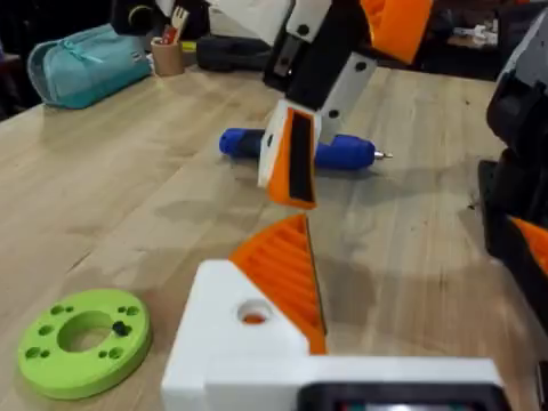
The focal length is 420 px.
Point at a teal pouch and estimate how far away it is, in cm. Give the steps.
Position in the image: (88, 62)
Endpoints: (32, 84), (144, 50)
Size in pixels = sqrt((144 - 32)^2 + (84 - 50)^2) = 117 px
Real size: about 20.7 cm
Distance from the camera = focal length * real size / size in pixels = 420 * 20.7 / 117 = 74.3 cm
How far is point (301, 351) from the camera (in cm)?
9.6
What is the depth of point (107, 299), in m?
0.330
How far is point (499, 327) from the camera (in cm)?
35.5
